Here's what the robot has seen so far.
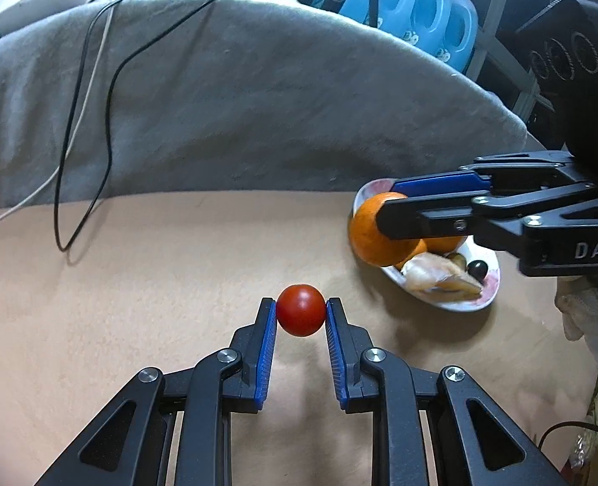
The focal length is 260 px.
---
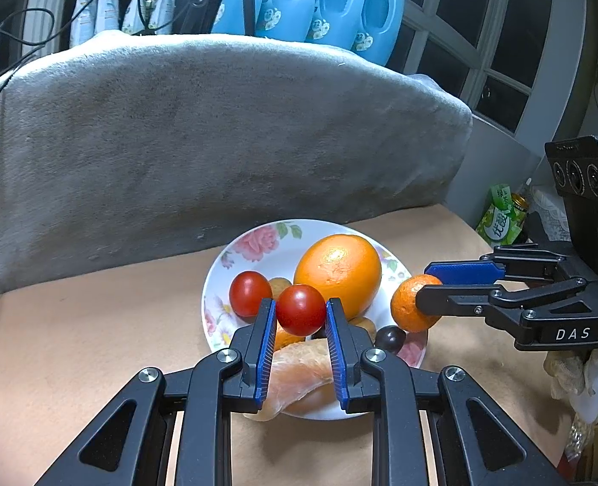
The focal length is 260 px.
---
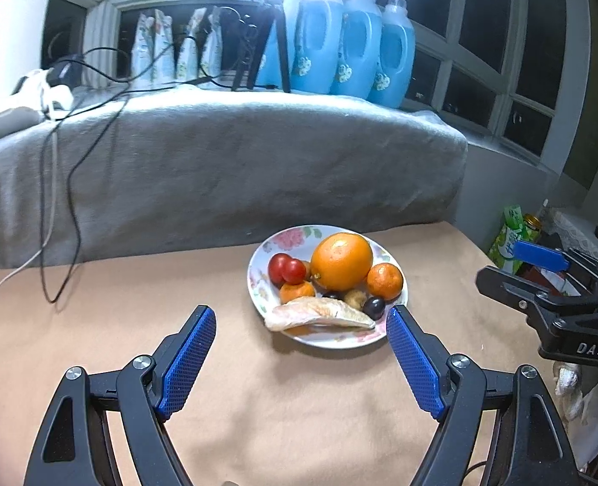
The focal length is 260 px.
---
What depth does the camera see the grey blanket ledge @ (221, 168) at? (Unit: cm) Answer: It's 27.5 centimeters away.
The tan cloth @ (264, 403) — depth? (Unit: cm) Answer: Roughly 19.4 centimeters.
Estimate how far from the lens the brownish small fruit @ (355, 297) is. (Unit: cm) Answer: It's 27.0 centimeters away.
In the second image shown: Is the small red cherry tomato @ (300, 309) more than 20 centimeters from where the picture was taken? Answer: No.
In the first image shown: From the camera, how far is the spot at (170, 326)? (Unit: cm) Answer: Roughly 14.9 centimeters from the viewpoint.
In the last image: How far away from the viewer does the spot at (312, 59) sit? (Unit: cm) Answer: Its depth is about 45.0 centimeters.
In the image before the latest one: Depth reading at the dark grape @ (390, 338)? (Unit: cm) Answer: About 17.4 centimeters.
